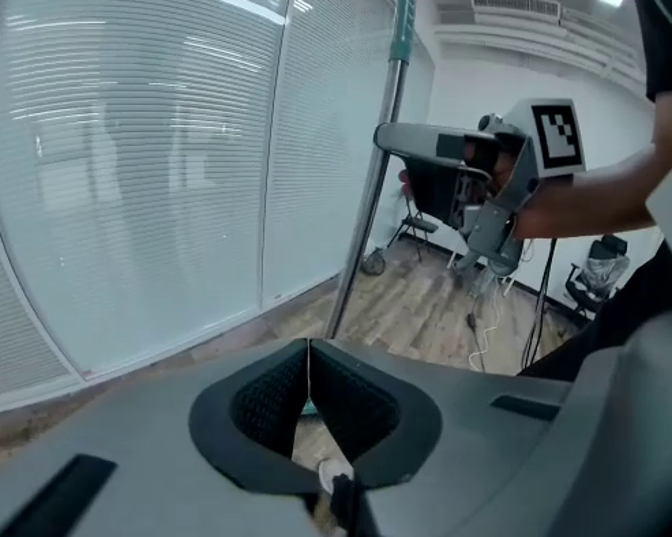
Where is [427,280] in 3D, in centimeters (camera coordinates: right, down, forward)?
(86.2, 12.0, 191.5)

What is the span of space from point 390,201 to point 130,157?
2.044 m

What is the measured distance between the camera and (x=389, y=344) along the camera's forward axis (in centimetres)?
119.5

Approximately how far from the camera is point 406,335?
1.272m

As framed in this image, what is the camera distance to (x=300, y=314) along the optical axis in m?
1.264

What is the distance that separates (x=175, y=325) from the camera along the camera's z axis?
2.562ft

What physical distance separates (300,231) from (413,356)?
0.974 m

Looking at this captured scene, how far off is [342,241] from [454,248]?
1642 mm

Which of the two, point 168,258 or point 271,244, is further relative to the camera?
point 271,244

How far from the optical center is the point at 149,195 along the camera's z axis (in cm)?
48.2

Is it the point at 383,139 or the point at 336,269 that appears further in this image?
the point at 336,269

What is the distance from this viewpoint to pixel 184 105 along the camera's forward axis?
0.425m

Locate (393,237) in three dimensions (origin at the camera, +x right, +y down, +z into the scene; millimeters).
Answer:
(701, -364, 2479)

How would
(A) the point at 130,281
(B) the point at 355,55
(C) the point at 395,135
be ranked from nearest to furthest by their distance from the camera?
(C) the point at 395,135, (A) the point at 130,281, (B) the point at 355,55

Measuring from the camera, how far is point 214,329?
960 millimetres

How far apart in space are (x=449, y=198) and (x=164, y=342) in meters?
1.161

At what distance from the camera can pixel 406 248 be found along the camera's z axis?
2.489 m

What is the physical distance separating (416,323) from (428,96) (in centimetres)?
232.2

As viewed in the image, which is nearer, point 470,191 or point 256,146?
point 470,191

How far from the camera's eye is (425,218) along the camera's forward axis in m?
2.488

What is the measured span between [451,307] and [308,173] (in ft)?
4.882

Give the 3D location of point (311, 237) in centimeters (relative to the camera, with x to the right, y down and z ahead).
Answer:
(-15.4, -19.4, 128.4)

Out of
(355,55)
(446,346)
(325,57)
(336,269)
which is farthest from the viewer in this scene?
(336,269)
